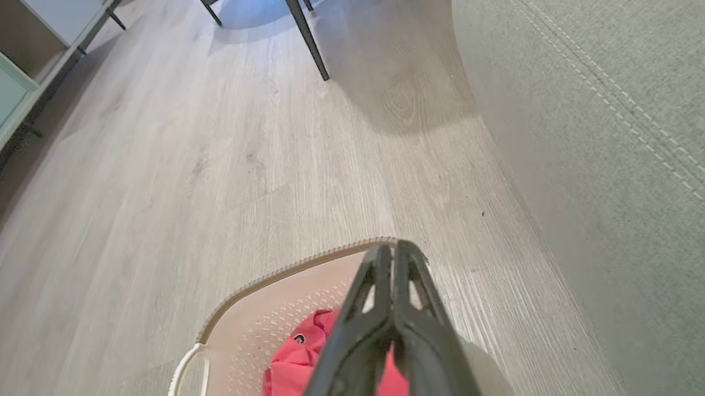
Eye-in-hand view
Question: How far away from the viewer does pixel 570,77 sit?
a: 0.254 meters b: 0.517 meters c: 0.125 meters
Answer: a: 0.254 meters

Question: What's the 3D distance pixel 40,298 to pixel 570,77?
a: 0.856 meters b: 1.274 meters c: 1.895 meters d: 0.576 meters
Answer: b: 1.274 meters

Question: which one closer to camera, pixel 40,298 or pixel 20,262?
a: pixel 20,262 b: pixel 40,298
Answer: b: pixel 40,298

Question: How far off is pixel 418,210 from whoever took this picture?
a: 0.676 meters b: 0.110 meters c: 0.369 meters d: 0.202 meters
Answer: a: 0.676 meters

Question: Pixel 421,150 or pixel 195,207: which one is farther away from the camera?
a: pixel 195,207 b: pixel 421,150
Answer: a: pixel 195,207

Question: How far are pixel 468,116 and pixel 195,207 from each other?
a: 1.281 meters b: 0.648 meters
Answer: b: 0.648 meters

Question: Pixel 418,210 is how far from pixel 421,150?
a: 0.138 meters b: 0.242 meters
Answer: a: 0.138 meters

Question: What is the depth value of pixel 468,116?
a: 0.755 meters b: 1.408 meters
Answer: a: 0.755 meters

